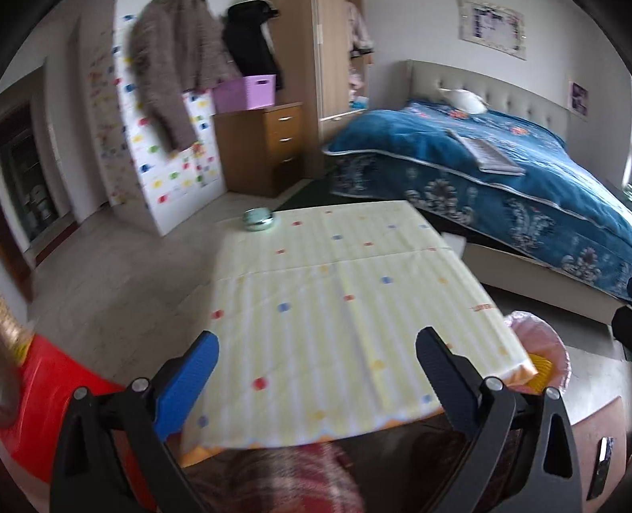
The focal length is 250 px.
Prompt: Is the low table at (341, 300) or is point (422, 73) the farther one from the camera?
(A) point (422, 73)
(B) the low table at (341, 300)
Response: (A)

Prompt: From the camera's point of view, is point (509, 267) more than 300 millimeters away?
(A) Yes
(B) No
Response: (A)

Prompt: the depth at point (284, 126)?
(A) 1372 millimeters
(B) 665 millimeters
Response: (A)

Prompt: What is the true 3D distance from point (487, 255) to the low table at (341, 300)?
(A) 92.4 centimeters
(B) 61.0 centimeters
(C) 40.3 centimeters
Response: (B)

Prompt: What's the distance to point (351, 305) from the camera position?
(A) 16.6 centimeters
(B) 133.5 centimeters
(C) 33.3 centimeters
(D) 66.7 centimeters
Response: (C)

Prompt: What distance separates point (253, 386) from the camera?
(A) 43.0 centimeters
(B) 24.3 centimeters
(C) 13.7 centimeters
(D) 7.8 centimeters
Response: (B)

